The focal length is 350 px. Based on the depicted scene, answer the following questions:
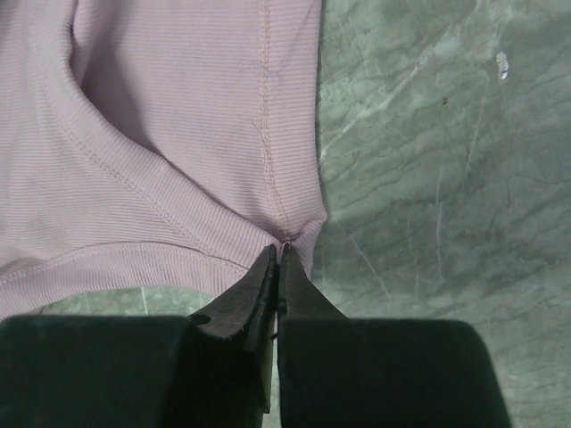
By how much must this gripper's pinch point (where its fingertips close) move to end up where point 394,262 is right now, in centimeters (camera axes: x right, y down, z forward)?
(4.9, 0.3, 0.2)

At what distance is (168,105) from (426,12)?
0.357 feet

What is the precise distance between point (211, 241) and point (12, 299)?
0.439 feet

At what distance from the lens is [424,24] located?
123mm

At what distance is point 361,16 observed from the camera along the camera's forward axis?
0.13m

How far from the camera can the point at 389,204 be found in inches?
5.69

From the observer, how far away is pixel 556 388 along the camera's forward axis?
0.15 m

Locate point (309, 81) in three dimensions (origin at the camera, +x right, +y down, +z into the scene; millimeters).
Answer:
(6, -51, 136)

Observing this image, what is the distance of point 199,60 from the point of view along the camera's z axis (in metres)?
0.14

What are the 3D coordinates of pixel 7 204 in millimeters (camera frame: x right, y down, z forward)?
(-149, -4, 181)

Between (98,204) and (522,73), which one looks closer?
(522,73)

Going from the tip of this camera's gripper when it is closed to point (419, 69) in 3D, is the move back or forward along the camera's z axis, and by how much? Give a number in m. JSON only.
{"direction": "back", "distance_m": 0.022}

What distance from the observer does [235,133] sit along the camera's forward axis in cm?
14.9

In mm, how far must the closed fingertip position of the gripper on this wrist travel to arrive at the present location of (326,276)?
26

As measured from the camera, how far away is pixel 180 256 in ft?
0.56

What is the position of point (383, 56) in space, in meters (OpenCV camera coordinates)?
(0.034, -0.058, 0.129)

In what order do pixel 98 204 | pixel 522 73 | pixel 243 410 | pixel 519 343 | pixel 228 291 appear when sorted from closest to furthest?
1. pixel 243 410
2. pixel 228 291
3. pixel 522 73
4. pixel 519 343
5. pixel 98 204

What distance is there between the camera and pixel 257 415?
7.6cm

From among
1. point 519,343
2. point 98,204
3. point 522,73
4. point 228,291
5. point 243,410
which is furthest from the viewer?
point 98,204

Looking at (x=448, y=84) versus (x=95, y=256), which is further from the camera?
(x=95, y=256)

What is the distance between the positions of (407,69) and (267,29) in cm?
5.4

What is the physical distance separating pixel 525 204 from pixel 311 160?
0.08 meters

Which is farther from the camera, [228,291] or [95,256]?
[95,256]

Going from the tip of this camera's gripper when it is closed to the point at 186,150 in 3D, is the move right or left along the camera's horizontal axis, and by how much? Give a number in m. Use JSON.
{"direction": "left", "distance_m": 0.042}

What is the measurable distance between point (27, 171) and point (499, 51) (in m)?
0.21

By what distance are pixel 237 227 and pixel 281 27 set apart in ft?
0.28

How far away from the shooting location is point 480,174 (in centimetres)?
13.3
